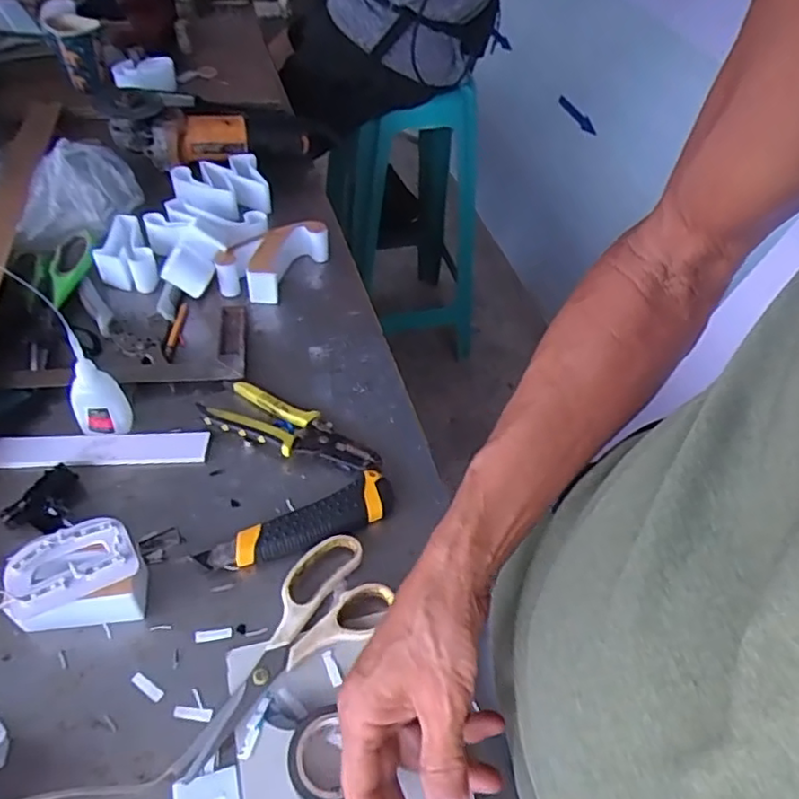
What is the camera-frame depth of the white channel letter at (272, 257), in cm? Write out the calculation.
Edges: (219, 291), (328, 242)
Real size across the line of sight ~ 13.7 cm
Size in the image = sqrt((328 - 219)**2 + (291 - 242)**2) = 120 px
Focal length ~ 630 px
Distance from the camera = focal length * real size / size in the image = 630 * 13.7 / 120 = 71.9 cm
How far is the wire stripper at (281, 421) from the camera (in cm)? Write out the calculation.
Edges: (198, 403), (373, 470)
Real size across the line of sight ~ 17.1 cm
Size in the image = sqrt((373 - 198)**2 + (470 - 403)**2) = 187 px
Distance from the camera = focal length * real size / size in the image = 630 * 17.1 / 187 = 57.6 cm
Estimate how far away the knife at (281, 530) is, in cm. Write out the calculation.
Edges: (208, 569), (388, 483)
Real size across the line of sight ~ 16.2 cm
Size in the image = sqrt((388 - 208)**2 + (569 - 483)**2) = 199 px
Distance from the camera = focal length * real size / size in the image = 630 * 16.2 / 199 = 51.3 cm
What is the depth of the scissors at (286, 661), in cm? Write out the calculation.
Edges: (332, 537), (263, 798)
Real size across the line of sight ~ 19.1 cm
Size in the image = sqrt((332 - 263)**2 + (798 - 537)**2) = 270 px
Distance from the camera = focal length * real size / size in the image = 630 * 19.1 / 270 = 44.6 cm
